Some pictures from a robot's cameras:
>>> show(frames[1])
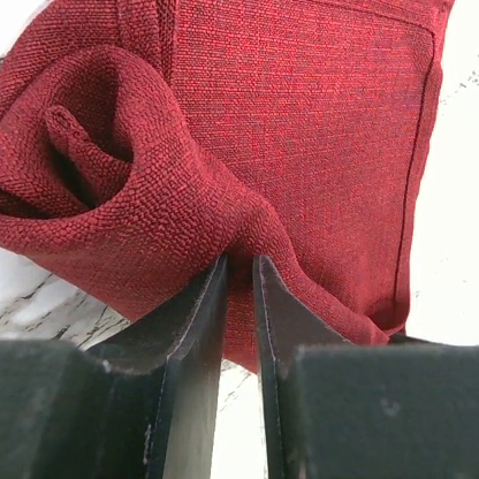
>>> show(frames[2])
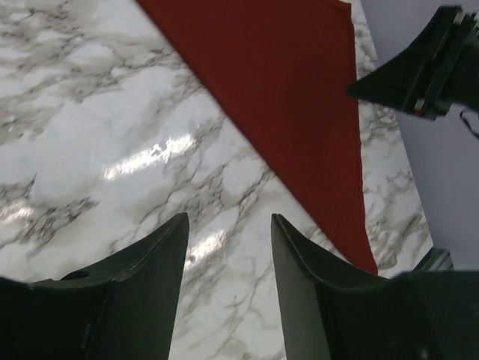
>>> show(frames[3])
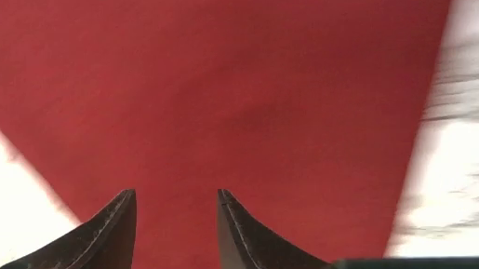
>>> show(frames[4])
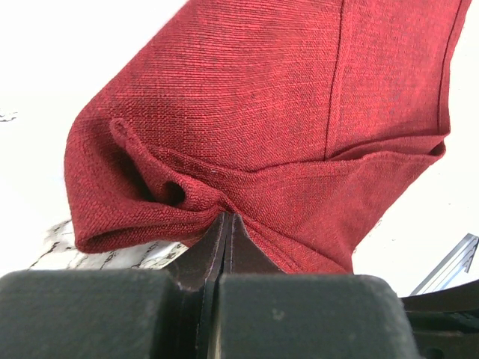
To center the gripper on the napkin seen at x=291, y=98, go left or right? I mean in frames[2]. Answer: right
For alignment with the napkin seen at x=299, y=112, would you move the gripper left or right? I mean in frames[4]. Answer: right
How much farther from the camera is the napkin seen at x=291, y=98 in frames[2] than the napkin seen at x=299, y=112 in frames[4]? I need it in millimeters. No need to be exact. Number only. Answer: 271
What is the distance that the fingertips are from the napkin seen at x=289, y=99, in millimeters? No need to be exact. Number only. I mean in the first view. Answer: 65
